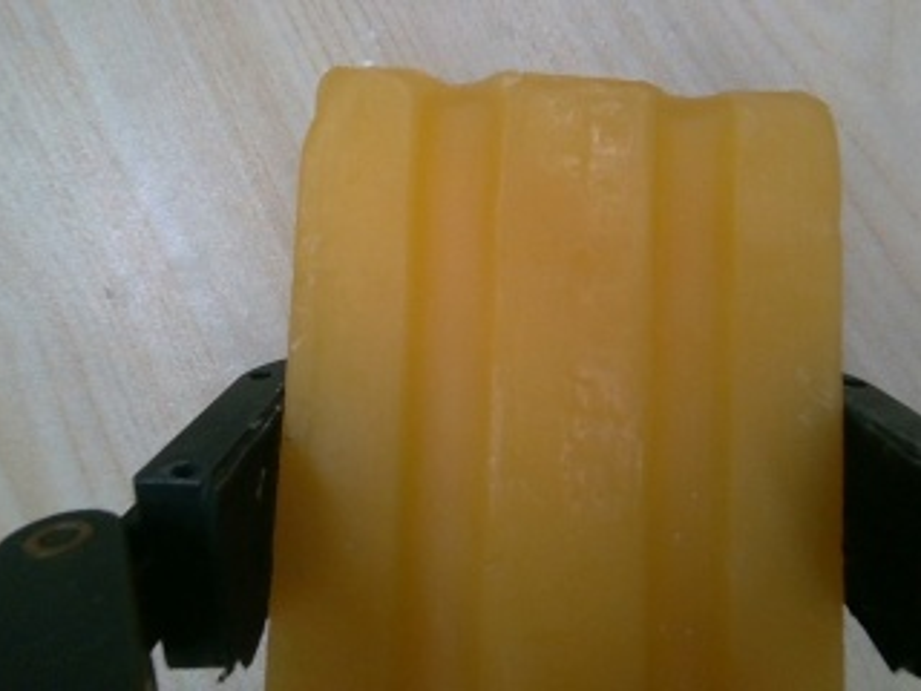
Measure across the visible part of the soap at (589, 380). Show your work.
Physical span ≈ 6.7 cm
Edge pixels: (289, 380), (838, 380)
Apparent span = 838 - 289 = 549 px
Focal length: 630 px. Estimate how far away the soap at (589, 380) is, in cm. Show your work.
Distance = focal length · physical span / apparent span = 630 · 6.7 / 549 = 7.7 cm
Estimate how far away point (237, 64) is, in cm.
11.1
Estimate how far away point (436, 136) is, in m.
0.077
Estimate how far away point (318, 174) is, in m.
0.077
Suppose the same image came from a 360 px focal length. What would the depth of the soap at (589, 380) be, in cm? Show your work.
Distance = focal length · physical span / apparent span = 360 · 6.7 / 549 = 4.4 cm
